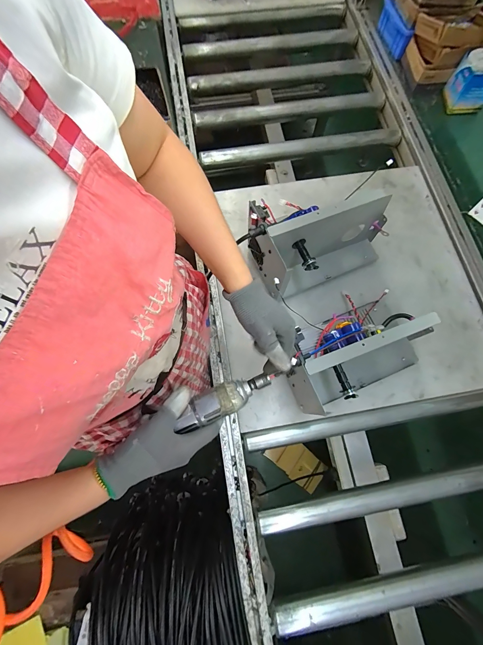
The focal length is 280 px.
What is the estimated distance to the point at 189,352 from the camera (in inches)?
17.13

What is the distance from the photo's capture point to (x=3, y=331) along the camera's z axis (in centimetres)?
17.7

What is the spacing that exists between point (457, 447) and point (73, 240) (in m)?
1.503

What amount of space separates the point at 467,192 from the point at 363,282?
398 mm

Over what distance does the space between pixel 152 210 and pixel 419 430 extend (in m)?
1.473

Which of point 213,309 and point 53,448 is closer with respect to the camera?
point 53,448

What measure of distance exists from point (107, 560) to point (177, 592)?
0.187 meters

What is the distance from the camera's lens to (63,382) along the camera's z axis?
0.652ft

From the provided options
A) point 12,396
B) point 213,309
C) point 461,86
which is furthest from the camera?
point 461,86

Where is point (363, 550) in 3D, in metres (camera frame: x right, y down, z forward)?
(0.424, 0.787, 0.981)

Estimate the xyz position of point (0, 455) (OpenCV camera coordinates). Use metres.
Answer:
(-0.159, 0.088, 0.189)

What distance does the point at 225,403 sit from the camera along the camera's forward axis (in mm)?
365

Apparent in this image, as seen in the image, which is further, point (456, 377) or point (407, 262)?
point (407, 262)

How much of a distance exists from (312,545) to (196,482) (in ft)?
2.104

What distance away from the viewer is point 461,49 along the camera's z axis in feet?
2.434

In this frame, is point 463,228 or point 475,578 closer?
point 475,578

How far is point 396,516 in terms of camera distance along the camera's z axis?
73.7 cm

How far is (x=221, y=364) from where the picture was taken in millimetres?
613

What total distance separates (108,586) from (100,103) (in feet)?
2.433

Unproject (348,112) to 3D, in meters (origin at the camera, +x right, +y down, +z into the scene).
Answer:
(0.339, -0.663, 0.888)

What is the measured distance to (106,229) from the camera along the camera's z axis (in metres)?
0.204

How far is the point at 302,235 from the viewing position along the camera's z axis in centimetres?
53.8

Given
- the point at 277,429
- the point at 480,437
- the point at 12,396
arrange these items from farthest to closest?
the point at 480,437 → the point at 277,429 → the point at 12,396
